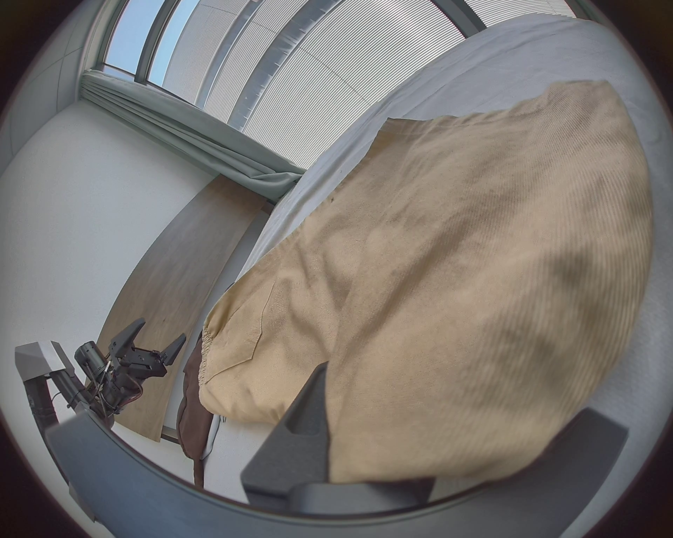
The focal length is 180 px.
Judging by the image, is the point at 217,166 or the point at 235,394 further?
the point at 217,166

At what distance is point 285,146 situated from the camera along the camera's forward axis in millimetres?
963

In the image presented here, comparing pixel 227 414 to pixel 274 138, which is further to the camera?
pixel 274 138

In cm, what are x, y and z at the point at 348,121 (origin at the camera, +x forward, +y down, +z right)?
(82.5, -81.5, 7.0)

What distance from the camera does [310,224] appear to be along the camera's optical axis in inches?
10.35

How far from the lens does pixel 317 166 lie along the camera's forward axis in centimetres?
73.5

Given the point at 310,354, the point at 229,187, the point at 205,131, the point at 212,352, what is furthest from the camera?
the point at 229,187

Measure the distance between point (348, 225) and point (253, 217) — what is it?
108.1 cm

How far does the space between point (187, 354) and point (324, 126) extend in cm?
133.3

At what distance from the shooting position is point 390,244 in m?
0.133

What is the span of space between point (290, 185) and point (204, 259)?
652mm

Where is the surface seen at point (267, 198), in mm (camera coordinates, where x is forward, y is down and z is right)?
(1186, -499, -477)

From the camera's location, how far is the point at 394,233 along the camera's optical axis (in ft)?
0.438

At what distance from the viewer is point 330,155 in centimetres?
62.6

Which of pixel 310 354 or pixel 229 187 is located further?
pixel 229 187

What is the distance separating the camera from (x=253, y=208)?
111.5 centimetres

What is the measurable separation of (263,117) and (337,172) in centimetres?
92.7

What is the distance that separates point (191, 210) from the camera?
2.757 ft

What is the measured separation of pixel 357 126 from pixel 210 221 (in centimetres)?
90.1

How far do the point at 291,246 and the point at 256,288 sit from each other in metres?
0.104

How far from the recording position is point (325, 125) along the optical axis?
2.813 feet

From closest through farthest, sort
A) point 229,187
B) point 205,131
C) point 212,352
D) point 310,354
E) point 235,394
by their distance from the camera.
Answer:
1. point 310,354
2. point 235,394
3. point 212,352
4. point 205,131
5. point 229,187

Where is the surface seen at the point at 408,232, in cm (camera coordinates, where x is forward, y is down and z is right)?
(12.6, -2.7, 5.3)
